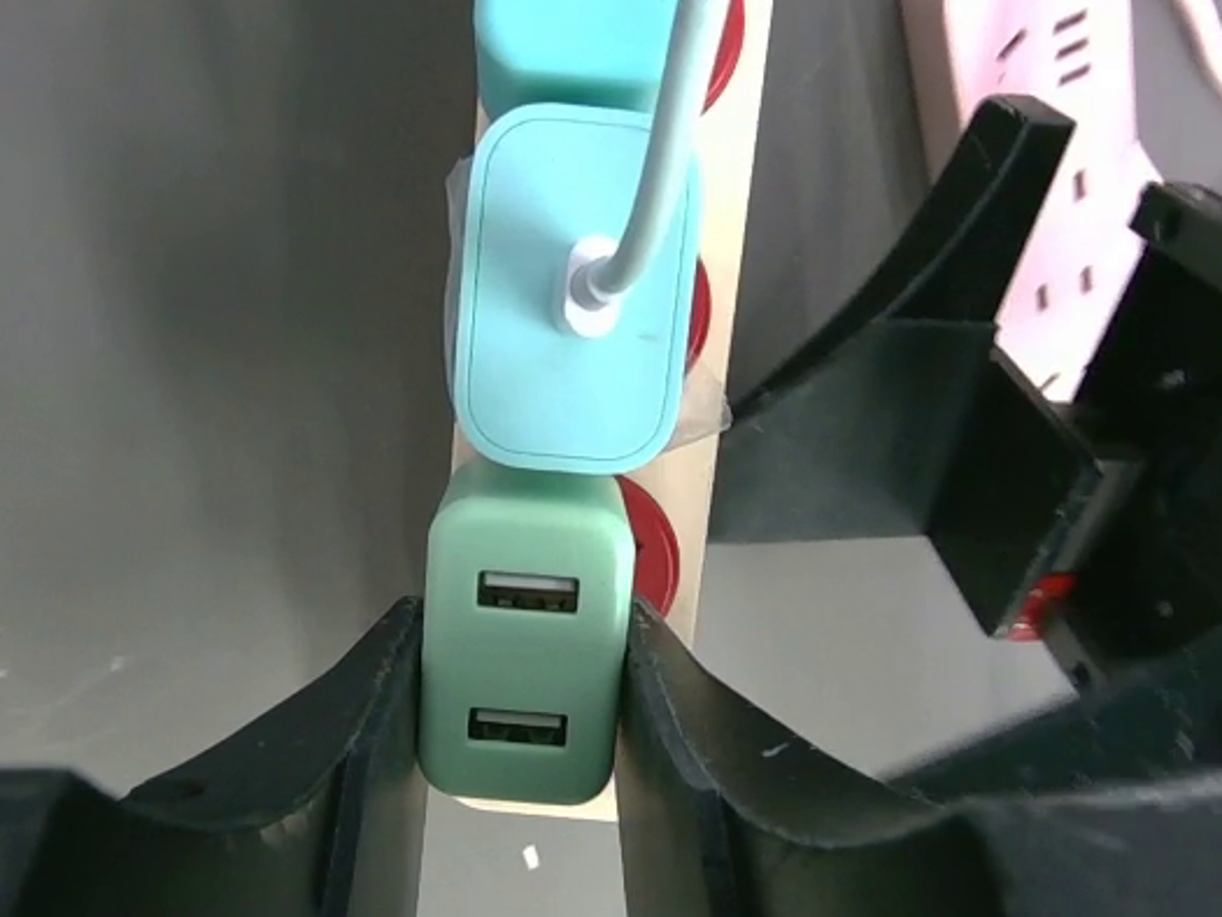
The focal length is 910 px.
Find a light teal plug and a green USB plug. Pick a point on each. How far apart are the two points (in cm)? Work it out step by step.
Light teal plug: pixel (562, 289), depth ≈ 10.4 cm
Green USB plug: pixel (529, 731), depth ≈ 12.3 cm
Offset across the image ≈ 5.6 cm
Depth offset = 12.3 - 10.4 = 1.9 cm
Distance = √(offset across the image² + depth offset²) = √(5.6² + 1.9²) = 5.9 cm
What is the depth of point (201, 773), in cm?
7.9
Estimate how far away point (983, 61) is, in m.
0.22
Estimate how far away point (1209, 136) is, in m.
0.35
